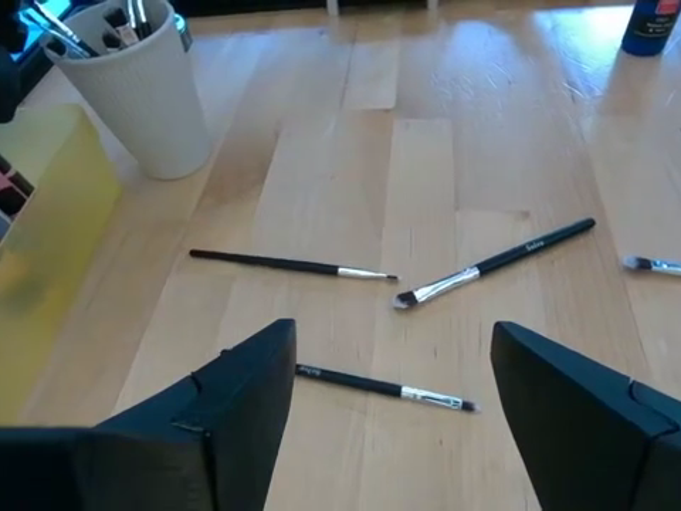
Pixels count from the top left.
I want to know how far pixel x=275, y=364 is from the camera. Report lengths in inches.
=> 3.4in, roughly.
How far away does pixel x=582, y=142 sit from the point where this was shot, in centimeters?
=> I'd estimate 32.8cm.
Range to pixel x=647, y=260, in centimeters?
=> Its depth is about 25.7cm.
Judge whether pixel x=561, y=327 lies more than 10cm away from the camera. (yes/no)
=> yes
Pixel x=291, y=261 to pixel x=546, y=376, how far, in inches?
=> About 8.8in, straight-line.
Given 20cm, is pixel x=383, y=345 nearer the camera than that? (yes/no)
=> no
